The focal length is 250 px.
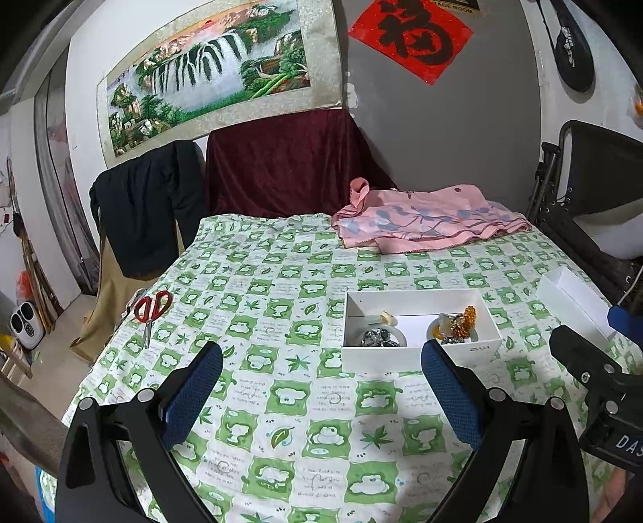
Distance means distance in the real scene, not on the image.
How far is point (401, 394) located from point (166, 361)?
31.2 cm

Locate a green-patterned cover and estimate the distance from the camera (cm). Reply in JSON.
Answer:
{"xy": [281, 282], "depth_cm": 42.5}

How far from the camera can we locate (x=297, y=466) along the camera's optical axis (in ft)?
0.58

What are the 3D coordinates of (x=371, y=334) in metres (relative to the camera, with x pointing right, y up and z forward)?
(0.060, -0.075, 0.295)

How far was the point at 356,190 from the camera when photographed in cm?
62.2

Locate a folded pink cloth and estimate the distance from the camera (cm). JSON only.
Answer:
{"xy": [426, 221], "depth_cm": 53.3}

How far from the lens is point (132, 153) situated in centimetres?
78.2

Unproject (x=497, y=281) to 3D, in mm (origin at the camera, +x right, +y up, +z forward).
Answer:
(312, -13, 362)

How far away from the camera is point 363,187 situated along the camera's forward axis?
0.62m

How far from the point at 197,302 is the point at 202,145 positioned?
68.3 cm

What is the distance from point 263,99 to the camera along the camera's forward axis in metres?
0.65

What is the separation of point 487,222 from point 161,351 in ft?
2.32

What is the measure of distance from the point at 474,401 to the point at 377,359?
0.19m

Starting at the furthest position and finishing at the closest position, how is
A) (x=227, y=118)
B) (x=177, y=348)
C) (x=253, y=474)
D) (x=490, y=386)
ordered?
(x=227, y=118), (x=177, y=348), (x=490, y=386), (x=253, y=474)

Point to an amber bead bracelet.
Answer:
[466, 320]

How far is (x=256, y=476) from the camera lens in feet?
0.54

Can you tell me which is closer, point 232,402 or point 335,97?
point 232,402

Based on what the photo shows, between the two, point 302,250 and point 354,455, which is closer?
point 354,455

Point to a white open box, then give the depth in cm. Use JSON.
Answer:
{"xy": [415, 353], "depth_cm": 23.6}

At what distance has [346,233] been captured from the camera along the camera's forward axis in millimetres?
526

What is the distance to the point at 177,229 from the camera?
813mm
